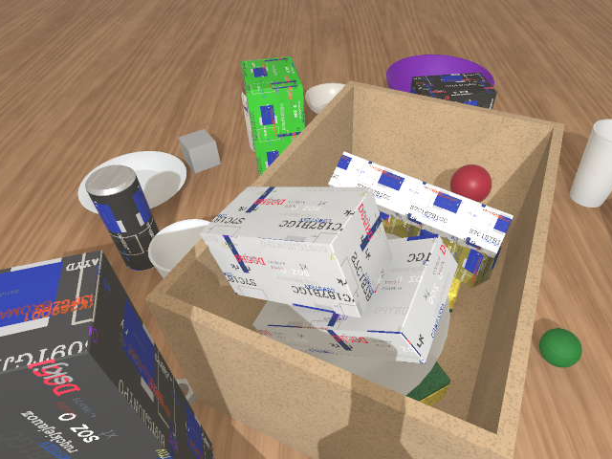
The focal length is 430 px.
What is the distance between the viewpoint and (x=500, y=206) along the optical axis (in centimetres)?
55.8

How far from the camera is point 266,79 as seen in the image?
0.561m

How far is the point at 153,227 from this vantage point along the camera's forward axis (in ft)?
1.779

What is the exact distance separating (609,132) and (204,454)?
0.640 m

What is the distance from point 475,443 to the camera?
9.35 inches

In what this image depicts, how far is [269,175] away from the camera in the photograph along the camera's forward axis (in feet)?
1.382

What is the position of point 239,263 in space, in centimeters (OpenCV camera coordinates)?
(-5.3, 2.7, 35.1)

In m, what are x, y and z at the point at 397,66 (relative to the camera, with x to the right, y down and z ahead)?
(0.179, -0.319, 0.834)

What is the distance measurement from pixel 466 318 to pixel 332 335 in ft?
0.711

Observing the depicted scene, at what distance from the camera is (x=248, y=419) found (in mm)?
407

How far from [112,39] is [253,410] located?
1084mm

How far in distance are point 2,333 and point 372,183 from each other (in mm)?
352

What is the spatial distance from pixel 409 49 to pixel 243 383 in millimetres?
932

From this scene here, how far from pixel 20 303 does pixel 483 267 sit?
0.400 m

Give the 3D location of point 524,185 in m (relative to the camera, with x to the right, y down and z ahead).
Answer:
(0.273, -0.055, 0.523)

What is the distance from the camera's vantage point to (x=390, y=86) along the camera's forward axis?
2.522ft

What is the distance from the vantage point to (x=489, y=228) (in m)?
0.416

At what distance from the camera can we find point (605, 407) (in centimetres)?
40.8
